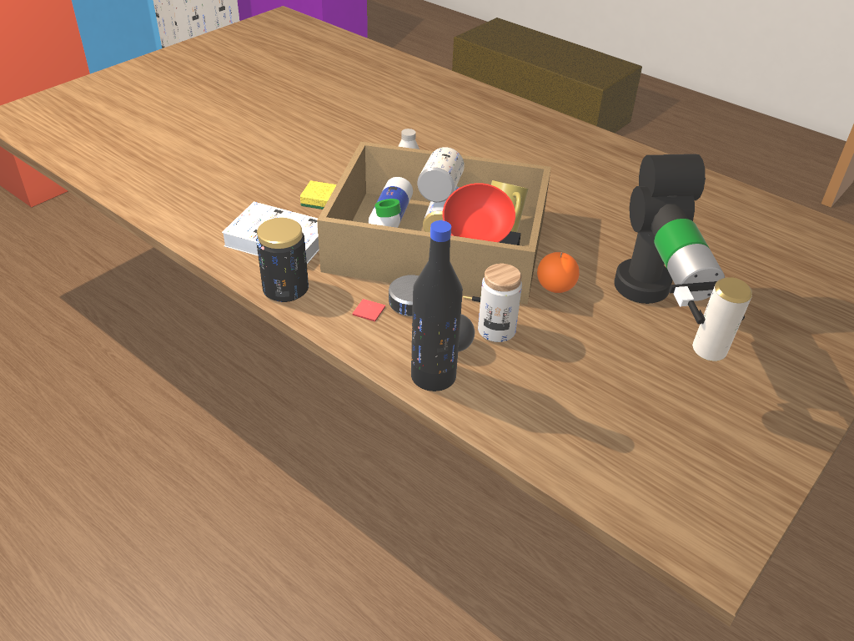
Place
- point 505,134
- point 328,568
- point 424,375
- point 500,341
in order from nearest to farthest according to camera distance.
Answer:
point 424,375 < point 500,341 < point 328,568 < point 505,134

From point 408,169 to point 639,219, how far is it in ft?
1.750

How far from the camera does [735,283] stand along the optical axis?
1196 mm

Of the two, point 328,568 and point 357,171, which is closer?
point 357,171

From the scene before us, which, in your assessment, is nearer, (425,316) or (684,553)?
(684,553)

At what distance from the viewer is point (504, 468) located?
124.2 cm

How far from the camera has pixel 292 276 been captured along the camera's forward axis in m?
1.472

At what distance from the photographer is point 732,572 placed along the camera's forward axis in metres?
1.113

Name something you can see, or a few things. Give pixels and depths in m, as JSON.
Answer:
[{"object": "can", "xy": [440, 174], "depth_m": 1.583}]

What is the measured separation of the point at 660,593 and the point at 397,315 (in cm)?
91.6

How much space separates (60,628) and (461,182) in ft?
4.152

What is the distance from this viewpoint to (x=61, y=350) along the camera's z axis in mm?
2370

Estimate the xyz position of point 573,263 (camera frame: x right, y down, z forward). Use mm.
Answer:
(270, -105, 1518)

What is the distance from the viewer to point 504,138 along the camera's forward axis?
1996 mm

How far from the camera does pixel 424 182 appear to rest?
5.247ft

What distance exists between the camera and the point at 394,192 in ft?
5.480

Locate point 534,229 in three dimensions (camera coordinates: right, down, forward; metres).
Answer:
(0.195, -0.165, 1.499)

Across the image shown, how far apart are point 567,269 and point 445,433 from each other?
41.1 centimetres
